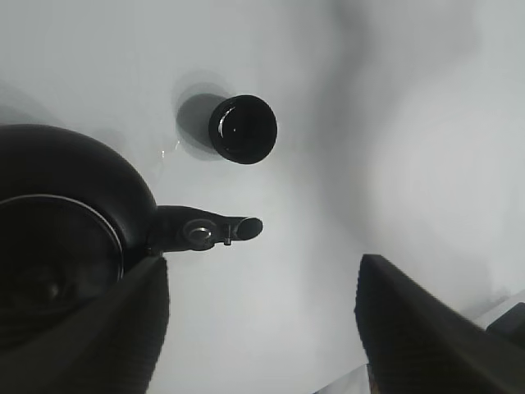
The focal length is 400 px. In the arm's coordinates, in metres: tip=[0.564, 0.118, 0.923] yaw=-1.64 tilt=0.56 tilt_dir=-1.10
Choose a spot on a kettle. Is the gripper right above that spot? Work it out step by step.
Kettle: pixel (83, 219)
Where the gripper would land: (184, 237)
Offset right in the picture ≈ -0.039 m
Offset up in the picture ≈ 0.006 m
Picture right, in the arm's axes = (cos(yaw), sin(yaw)) = (cos(-1.64), sin(-1.64)) = (-0.069, -0.998)
Picture up, in the arm's axes = (-sin(yaw), cos(yaw)) = (0.998, -0.069)
Move = offset right * picture right + offset up * picture up = -0.039 * (-0.069, -0.998) + 0.006 * (0.998, -0.069) = (0.009, 0.039) m
New position = tip + move = (0.564, 0.118) + (0.009, 0.039) = (0.573, 0.157) m
Length of the move = sqrt(0.009^2 + 0.039^2) = 0.040 m
Lined up (within 0.02 m)? 0.040 >= 0.02, so no
